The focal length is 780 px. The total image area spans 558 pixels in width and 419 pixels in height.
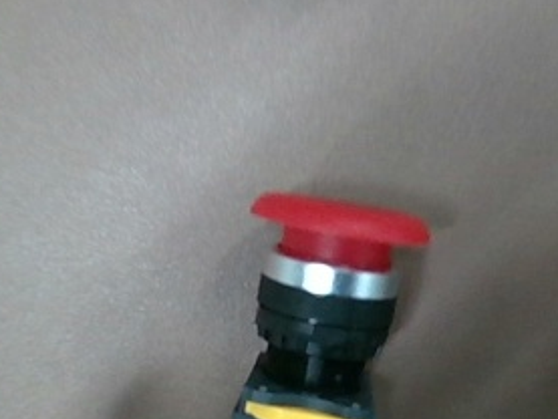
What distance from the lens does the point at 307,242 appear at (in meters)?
0.157

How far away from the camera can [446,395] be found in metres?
0.181

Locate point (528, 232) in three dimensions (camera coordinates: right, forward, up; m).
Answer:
(0.058, 0.178, -0.005)

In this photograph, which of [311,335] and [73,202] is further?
[73,202]

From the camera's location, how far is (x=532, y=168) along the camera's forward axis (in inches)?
6.95

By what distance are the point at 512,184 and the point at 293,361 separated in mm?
65

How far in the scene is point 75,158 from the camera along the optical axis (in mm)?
185

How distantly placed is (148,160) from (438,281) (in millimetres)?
73

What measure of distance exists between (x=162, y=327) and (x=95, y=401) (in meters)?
0.023

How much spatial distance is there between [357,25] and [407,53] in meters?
0.013

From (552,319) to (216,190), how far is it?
0.083 m

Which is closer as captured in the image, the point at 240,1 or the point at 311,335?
the point at 311,335

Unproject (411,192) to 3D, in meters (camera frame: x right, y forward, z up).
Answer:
(0.031, 0.179, 0.004)

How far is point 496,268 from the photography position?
179 millimetres

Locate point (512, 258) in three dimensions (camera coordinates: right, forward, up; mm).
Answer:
(54, 179, -11)

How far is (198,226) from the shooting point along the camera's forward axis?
18.2cm

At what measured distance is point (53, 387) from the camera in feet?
0.617

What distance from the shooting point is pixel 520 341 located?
180mm

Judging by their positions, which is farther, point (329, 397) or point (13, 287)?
point (13, 287)

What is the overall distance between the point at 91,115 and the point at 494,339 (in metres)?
0.107

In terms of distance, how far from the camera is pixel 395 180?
0.179 meters
